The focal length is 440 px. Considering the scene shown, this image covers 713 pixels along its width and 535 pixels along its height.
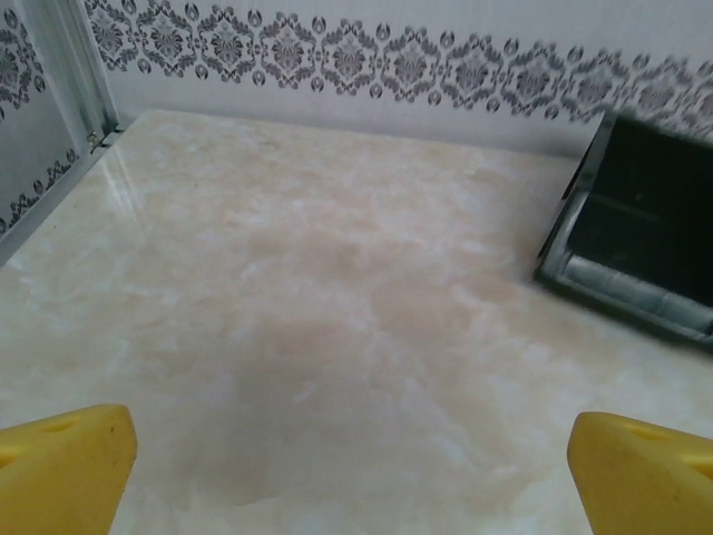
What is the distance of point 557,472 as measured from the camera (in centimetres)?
23.5

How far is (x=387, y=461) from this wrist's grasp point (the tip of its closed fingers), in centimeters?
15.6

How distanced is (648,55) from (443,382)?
0.36 meters

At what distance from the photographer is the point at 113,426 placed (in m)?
0.09

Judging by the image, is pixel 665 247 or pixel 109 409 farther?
pixel 665 247

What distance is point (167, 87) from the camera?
0.46m

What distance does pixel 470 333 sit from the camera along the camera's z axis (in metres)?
0.29

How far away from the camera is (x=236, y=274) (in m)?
0.32

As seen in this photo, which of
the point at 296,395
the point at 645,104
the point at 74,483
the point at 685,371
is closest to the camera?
the point at 74,483

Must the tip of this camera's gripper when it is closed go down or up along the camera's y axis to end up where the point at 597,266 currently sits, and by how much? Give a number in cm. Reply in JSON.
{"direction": "up", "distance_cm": 3.7}

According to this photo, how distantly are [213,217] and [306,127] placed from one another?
167mm

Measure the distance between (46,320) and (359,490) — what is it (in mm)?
224

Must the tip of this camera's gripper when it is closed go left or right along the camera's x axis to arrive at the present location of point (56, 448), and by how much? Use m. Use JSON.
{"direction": "left", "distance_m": 0.049}

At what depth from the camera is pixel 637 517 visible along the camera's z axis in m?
0.07

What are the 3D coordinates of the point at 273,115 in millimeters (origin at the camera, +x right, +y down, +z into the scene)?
(-82, -168, 472)

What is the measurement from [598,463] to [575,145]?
45.4 cm

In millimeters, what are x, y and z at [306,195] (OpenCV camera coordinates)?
(-37, -67, 387)

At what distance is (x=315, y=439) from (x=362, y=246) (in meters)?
0.16

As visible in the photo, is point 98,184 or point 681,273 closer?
point 681,273

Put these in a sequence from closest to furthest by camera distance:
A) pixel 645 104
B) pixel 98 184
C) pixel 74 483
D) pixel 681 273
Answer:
pixel 74 483 < pixel 681 273 < pixel 98 184 < pixel 645 104

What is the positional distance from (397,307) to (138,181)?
25.7 cm

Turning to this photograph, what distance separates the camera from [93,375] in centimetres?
25.6

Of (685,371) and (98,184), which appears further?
(98,184)

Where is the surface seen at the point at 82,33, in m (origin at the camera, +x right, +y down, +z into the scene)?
(-0.259, -0.230, 0.421)

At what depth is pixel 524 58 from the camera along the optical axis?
0.41 meters

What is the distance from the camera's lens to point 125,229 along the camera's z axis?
343 millimetres

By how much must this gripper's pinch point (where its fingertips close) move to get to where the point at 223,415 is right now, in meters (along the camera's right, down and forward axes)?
(-0.071, 0.046, 0.151)
